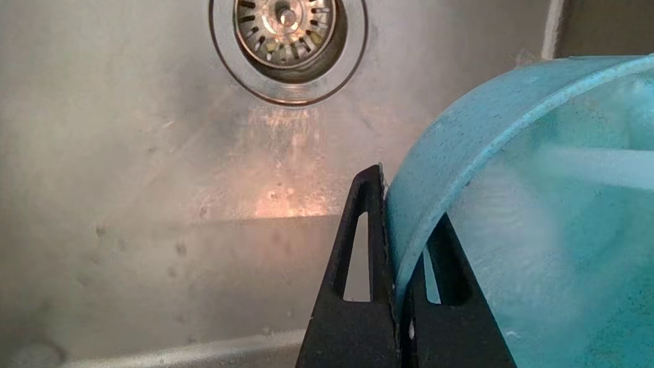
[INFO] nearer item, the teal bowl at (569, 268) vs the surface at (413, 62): the teal bowl at (569, 268)
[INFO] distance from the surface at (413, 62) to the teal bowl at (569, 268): 21.1 centimetres
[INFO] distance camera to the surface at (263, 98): 30.4 centimetres
